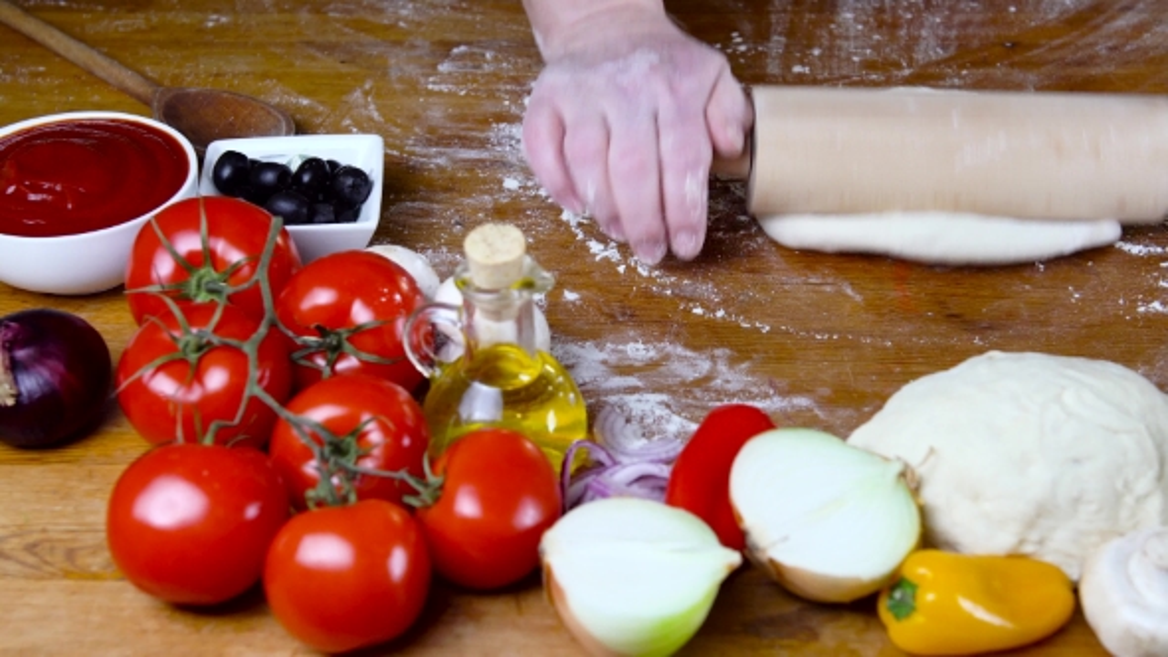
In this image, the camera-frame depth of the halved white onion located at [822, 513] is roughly 74.3 centimetres.
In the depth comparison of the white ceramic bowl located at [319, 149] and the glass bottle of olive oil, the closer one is the glass bottle of olive oil.
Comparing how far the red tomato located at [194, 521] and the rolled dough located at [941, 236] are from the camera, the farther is the rolled dough.
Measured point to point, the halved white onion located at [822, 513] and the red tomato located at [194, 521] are 25.6 centimetres apart.
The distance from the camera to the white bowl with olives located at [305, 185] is 93.8 centimetres.
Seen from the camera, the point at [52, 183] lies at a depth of 90.2 centimetres.
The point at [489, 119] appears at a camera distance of 106.8 centimetres.
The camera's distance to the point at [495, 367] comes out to 78.7 centimetres.
